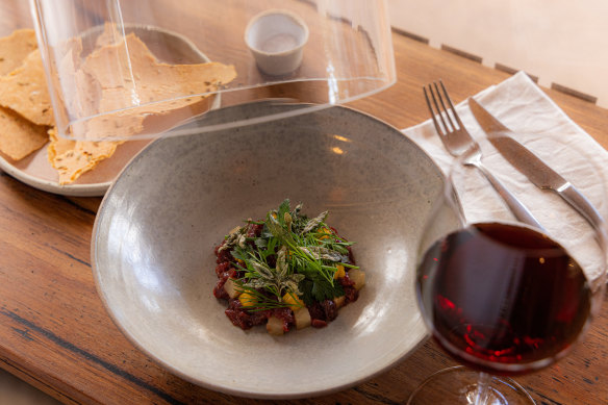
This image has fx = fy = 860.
[request] How wide is the silver fork, so I know how far to open the claw, in m?
[reply] 0.023 m
[request] Given the food portion in bowl and the silver fork, return the one farther from the camera.
[reply] the silver fork
[request] What's the minimum gripper opening that fits around the table knife, in m?
[reply] 0.019 m
